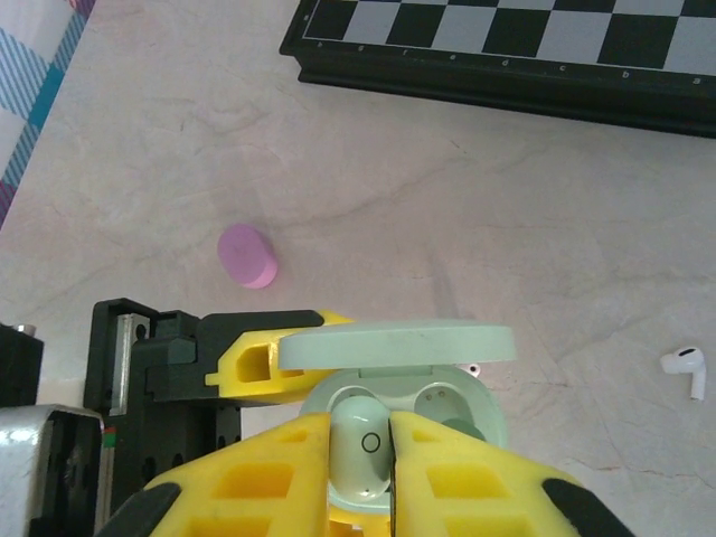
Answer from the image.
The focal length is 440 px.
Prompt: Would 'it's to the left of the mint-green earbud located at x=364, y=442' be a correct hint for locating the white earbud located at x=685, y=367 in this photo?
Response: No

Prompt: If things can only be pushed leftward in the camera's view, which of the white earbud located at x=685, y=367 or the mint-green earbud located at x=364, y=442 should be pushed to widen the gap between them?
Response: The mint-green earbud

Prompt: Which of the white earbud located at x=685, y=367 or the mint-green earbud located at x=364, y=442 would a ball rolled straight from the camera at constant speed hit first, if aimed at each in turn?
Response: The mint-green earbud

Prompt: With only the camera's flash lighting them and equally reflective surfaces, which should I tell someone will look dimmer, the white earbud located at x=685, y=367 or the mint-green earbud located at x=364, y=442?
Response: The white earbud

